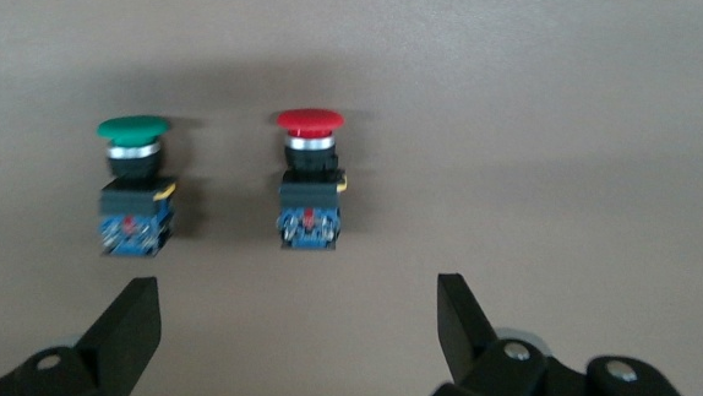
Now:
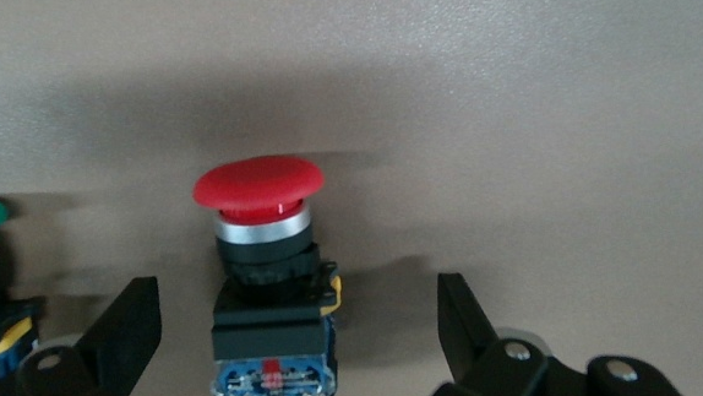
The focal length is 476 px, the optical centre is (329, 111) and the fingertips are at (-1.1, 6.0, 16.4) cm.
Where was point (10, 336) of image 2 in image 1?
[167, 190]
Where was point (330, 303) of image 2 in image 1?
[341, 185]
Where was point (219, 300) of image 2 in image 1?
[282, 179]
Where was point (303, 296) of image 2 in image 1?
[327, 179]
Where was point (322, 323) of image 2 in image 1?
[337, 193]
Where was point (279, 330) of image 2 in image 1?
[315, 194]
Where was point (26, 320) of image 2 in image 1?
[173, 185]
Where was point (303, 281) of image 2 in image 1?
[329, 172]
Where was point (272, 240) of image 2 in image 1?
[313, 149]
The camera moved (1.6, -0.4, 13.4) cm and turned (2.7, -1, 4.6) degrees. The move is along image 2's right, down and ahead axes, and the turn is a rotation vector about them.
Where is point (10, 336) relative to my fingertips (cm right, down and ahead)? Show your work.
In image 1: (167, 190)
Lens distortion: small
Corrected for the turn = (167, 190) rotated by (-2.7, 1, -4.6) degrees = (182, 225)
Disparity in x = 182 - 10 = 172 px
Pixels from centre = 182 - 329 = -147 px
Depth = (focal length · move right - pixels from centre · move ahead) / disparity = (476 · 1.6 - (-147) · 13.4) / 172 = (761.6 - (-1969.8)) / 172 = 2731.4 / 172 = 15.9 cm
Right of the camera ≈ -10.8 cm
Down from the camera ≈ 7.6 cm
From the fingertips = (right, down, depth) - fingertips = (-10.8, 7.6, 15.9) - (-1.1, 6.0, 16.4) = (-9.7, 1.6, -0.5) cm
If I closed now, would that point be between the fingertips? no
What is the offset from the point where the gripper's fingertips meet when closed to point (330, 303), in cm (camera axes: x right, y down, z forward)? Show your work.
In image 1: (341, 185)
Lens distortion: small
Corrected for the turn = (341, 185) rotated by (-2.7, 1, -4.6) degrees = (356, 207)
Disparity in y = 207 - 303 = -96 px
Pixels from centre = 207 - 111 = 96 px
Depth = (focal length · move down - pixels from centre · move ahead) / disparity = (476 · (-0.4) - 96 · 13.4) / (-96) = (-190.4 - 1286.4) / (-96) = -1476.8 / (-96) = 15.4 cm
Right of the camera = (x - centre x) · depth / focal length = (330 - 329) · 15.4 / 476 = 0.0 cm
Down from the camera = (y - centre y) · depth / focal length = (303 - 111) · 15.4 / 476 = 6.2 cm
From the fingertips = (right, down, depth) - fingertips = (0.0, 6.2, 15.4) - (-1.1, 6.0, 16.4) = (1.1, 0.2, -1.0) cm
If I closed now, would that point be between the fingertips? yes
